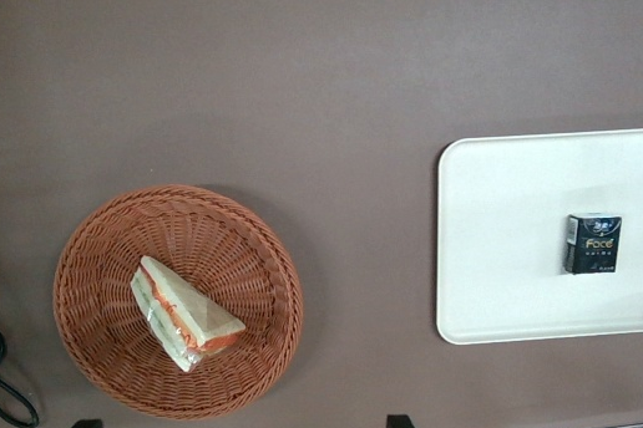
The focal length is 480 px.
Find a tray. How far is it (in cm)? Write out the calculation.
Position in the image: (505, 232)
Edge pixels: (564, 134), (576, 336)
Span in pixels = sqrt((576 - 564)**2 + (336 - 134)**2) = 202 px
Actual span ~ 26.8 cm
Distance = focal length * actual span / span in pixels = 480 * 26.8 / 202 = 63.7 cm
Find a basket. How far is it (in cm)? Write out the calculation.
Position in the image: (95, 331)
Edge pixels: (52, 302), (302, 302)
Span in pixels = 302 - 52 = 250 px
Actual span ~ 28.9 cm
Distance = focal length * actual span / span in pixels = 480 * 28.9 / 250 = 55.5 cm
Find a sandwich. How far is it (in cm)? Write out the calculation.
Position in the image: (182, 315)
Edge pixels: (158, 340), (196, 289)
Span in pixels = sqrt((196 - 158)**2 + (340 - 289)**2) = 64 px
Actual span ~ 7.2 cm
Distance = focal length * actual span / span in pixels = 480 * 7.2 / 64 = 54.0 cm
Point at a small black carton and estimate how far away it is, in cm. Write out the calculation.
Position in the image: (593, 244)
Edge pixels: (591, 272), (594, 214)
Span in pixels = sqrt((594 - 591)**2 + (272 - 214)**2) = 58 px
Actual span ~ 7.3 cm
Distance = focal length * actual span / span in pixels = 480 * 7.3 / 58 = 60.4 cm
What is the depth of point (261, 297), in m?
0.606
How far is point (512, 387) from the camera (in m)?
0.667
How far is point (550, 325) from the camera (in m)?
0.642
